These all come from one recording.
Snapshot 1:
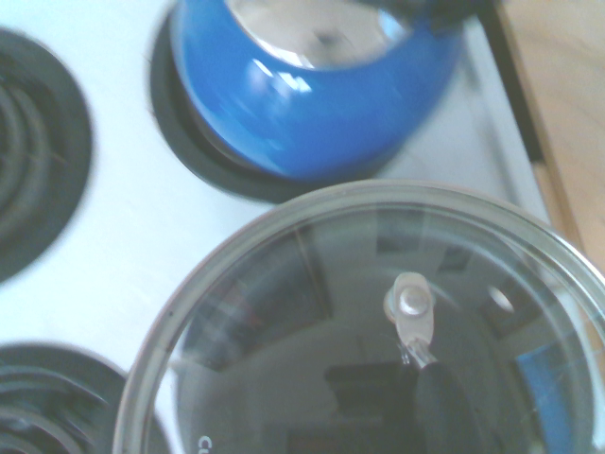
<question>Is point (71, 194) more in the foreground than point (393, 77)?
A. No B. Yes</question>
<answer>A</answer>
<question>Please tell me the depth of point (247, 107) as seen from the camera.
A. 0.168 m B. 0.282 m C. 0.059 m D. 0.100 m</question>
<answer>B</answer>
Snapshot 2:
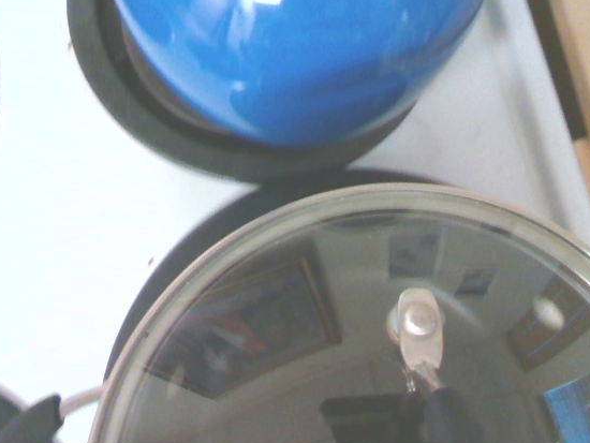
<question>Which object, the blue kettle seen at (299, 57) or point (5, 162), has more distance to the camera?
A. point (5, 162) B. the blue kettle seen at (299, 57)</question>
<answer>A</answer>
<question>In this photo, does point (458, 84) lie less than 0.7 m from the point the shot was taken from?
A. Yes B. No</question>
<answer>A</answer>
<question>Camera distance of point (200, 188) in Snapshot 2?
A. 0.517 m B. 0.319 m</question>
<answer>B</answer>
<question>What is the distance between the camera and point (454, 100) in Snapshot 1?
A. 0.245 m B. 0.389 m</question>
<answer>B</answer>
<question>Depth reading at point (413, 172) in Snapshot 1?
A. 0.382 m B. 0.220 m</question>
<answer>A</answer>
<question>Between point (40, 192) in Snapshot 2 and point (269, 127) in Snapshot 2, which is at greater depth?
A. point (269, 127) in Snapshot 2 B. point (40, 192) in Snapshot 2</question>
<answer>B</answer>
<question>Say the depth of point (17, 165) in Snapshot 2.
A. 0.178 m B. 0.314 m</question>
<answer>B</answer>
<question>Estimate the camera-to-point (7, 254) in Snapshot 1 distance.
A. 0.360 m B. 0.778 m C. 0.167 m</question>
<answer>A</answer>
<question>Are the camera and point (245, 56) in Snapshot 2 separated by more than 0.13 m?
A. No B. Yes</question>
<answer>B</answer>
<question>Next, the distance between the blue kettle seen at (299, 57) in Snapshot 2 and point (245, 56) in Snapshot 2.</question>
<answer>0.020 m</answer>
